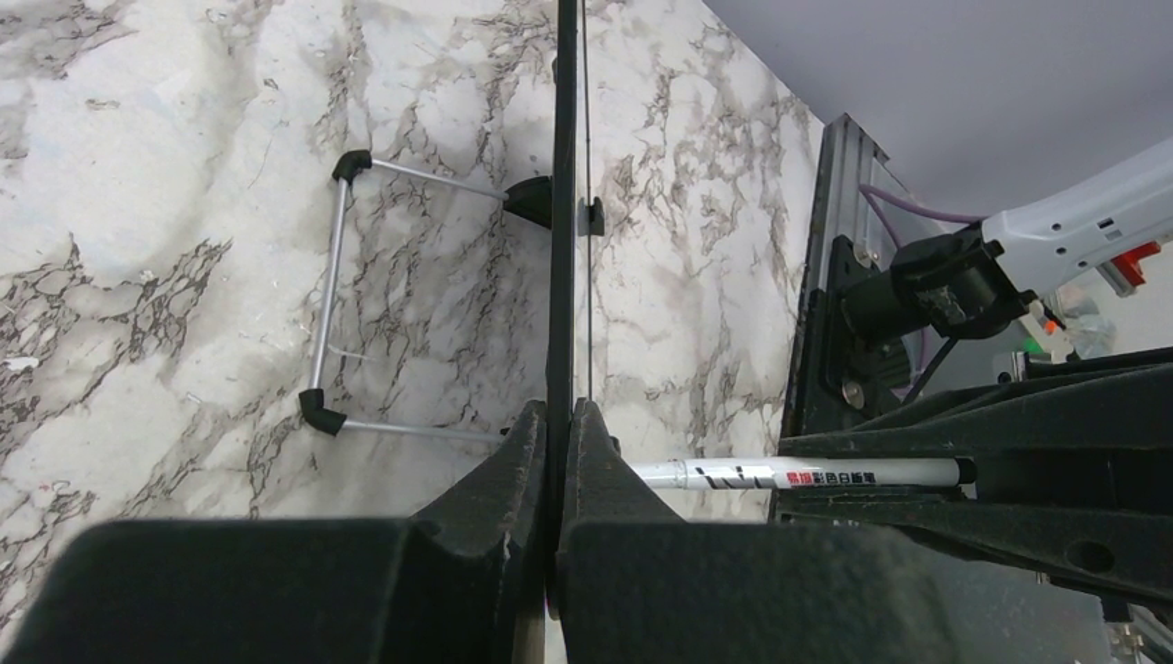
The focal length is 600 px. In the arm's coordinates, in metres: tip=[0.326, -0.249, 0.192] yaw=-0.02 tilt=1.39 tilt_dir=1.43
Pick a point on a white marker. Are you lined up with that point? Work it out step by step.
White marker: pixel (771, 471)
Spot straight below the gripper: (375, 525)
Error right in the picture ≈ 0.080 m
Error up in the picture ≈ -0.001 m
Picture right, in the arm's axes = (cos(yaw), sin(yaw)) = (cos(-0.02), sin(-0.02)) = (1.000, -0.020)
Picture up, in the arm's axes = (-sin(yaw), cos(yaw)) = (0.020, 1.000)
Move = error right · picture right + error up · picture up = 0.080 · (1.000, -0.020) + (-0.001) · (0.020, 1.000) = (0.080, -0.003) m
Target = tip + move = (0.326, -0.249) + (0.080, -0.003) = (0.406, -0.252) m
Distance to move = √(0.080² + (-0.003)²) = 0.080 m
Lined up (within 0.02 m)? 0.080 ≥ 0.02, so no
